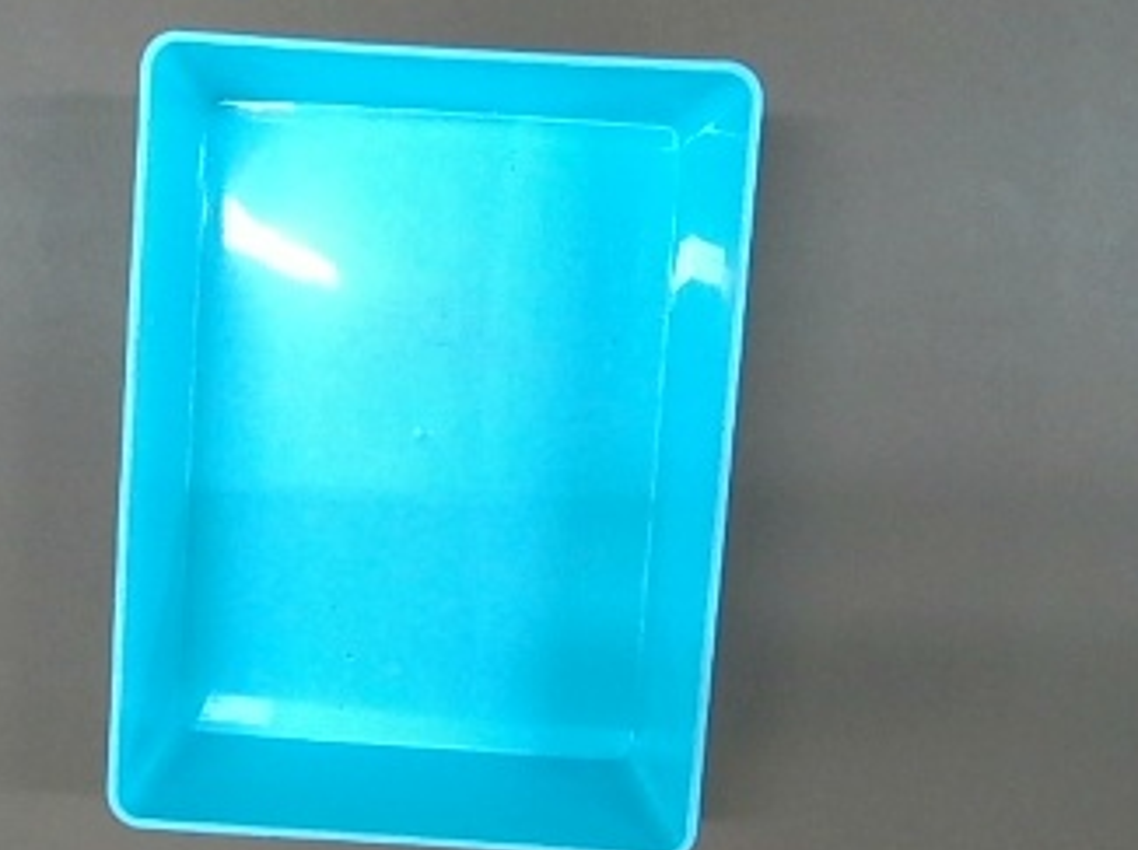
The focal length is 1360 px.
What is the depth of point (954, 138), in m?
0.618
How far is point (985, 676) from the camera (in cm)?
64.3
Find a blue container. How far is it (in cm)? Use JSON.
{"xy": [435, 438], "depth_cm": 63.5}
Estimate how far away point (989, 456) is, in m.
0.633
